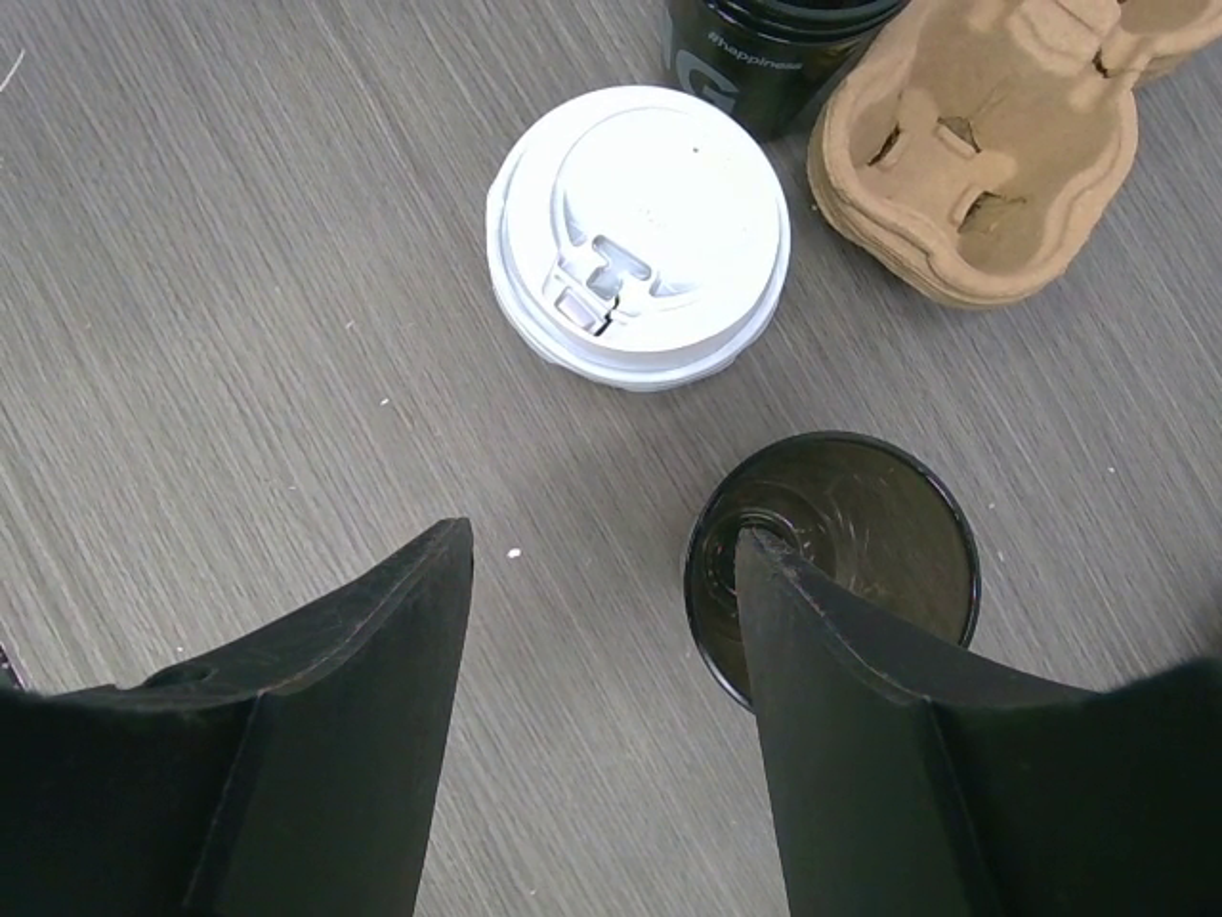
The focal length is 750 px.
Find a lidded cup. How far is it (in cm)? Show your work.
Position in the image: (636, 235)
Endpoints: (638, 86), (638, 390)
Apparent span = 390 - 86 = 304 px
Actual span ≈ 8.8 cm
Depth = focal length · actual span / apparent span = 750 · 8.8 / 304 = 21.7 cm
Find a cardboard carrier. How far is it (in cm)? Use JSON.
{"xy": [974, 153], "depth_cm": 30.3}
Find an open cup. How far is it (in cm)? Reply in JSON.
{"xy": [869, 520], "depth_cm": 26.2}
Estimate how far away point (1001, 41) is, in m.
0.27
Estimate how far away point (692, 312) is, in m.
0.21
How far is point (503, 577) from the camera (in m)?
0.30
